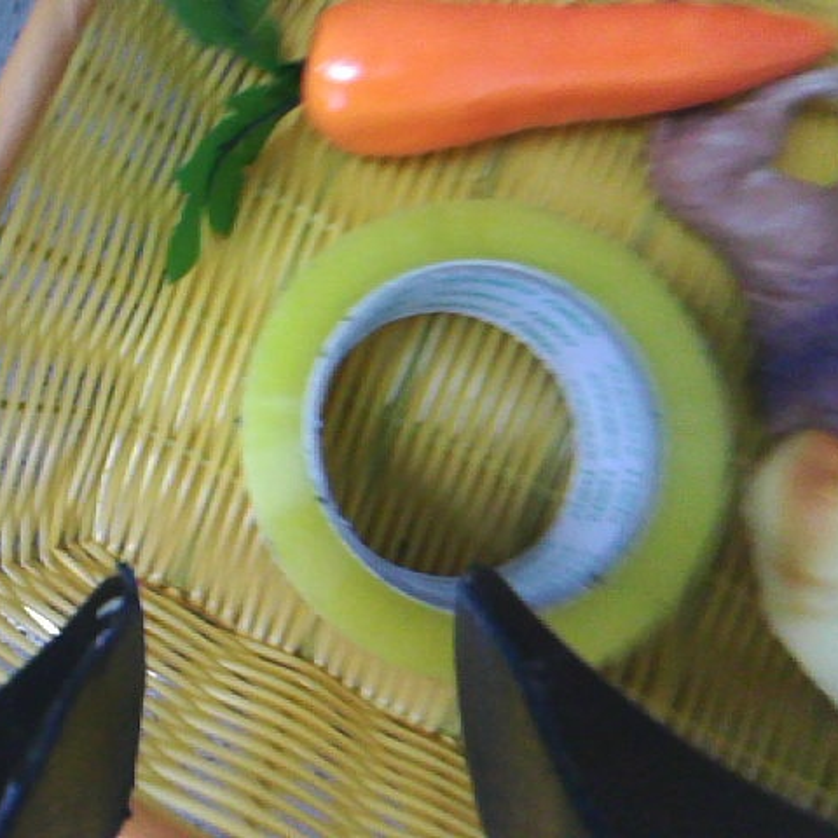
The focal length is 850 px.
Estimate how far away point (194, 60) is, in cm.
23.6
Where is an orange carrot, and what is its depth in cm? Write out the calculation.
Pixel: (409, 77)
Edges: (302, 77), (779, 77)
Size in pixels = 779 - 302 = 477 px
True size: about 12.4 cm
Depth = focal length * true size / size in pixels = 850 * 12.4 / 477 = 22.1 cm
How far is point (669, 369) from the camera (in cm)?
19.9
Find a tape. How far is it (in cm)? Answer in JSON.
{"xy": [629, 540], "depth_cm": 19.5}
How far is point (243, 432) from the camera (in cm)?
19.7
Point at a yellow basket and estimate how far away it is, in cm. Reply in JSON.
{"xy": [51, 400], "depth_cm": 23.0}
